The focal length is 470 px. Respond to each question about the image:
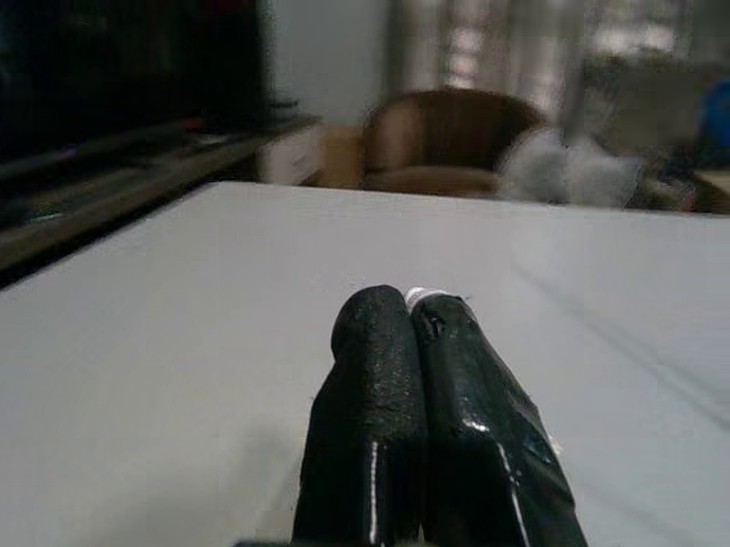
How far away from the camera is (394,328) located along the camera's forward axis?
7.4cm

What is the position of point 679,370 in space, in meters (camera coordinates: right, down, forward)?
(0.214, 0.064, 0.320)

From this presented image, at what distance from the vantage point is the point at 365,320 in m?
0.07

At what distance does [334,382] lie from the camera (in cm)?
6.7

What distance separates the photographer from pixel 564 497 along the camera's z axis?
6.1cm

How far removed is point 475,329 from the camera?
7.9 centimetres

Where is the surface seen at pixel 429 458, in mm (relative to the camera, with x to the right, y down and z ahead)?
(8, 24, 62)

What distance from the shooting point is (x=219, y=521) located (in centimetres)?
22.1

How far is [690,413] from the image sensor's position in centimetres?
28.6

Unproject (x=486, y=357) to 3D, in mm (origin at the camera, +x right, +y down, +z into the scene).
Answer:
(18, 12, 72)

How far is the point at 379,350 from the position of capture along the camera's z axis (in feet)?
0.22

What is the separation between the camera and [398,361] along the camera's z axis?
0.221ft
